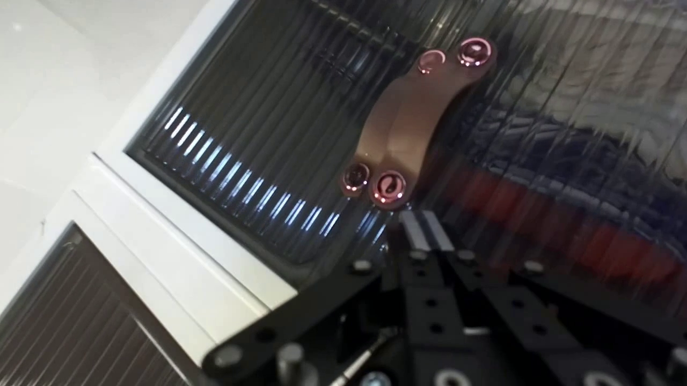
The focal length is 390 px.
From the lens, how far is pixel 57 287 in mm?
279

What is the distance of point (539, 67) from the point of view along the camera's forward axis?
0.681 ft

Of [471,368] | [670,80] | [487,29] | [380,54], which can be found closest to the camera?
[471,368]

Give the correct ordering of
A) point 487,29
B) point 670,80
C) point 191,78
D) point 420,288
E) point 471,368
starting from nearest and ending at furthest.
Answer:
1. point 471,368
2. point 420,288
3. point 670,80
4. point 487,29
5. point 191,78

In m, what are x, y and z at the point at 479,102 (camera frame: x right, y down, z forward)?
(0.073, -0.050, 0.213)

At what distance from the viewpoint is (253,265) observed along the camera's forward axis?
0.216 meters

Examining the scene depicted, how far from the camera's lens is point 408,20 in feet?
0.864

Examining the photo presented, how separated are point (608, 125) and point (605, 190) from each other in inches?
1.28

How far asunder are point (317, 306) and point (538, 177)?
137 millimetres

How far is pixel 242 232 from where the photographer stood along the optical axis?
0.232 meters

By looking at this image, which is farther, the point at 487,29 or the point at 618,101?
the point at 487,29

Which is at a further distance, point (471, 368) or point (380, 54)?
point (380, 54)

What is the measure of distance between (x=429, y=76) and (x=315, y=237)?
0.104 meters

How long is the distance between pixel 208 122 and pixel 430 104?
0.565ft

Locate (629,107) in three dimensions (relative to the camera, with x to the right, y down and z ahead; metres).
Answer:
(0.133, -0.041, 0.183)

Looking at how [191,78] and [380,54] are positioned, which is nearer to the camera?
[380,54]

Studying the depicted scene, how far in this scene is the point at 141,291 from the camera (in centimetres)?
23.9

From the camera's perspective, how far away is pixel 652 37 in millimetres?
191

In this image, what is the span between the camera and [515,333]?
8.9 centimetres

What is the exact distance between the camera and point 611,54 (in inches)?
7.70

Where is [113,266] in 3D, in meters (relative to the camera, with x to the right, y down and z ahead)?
(-0.154, 0.048, 0.262)

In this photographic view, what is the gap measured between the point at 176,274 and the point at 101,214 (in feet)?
0.306

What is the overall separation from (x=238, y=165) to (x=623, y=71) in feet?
0.724
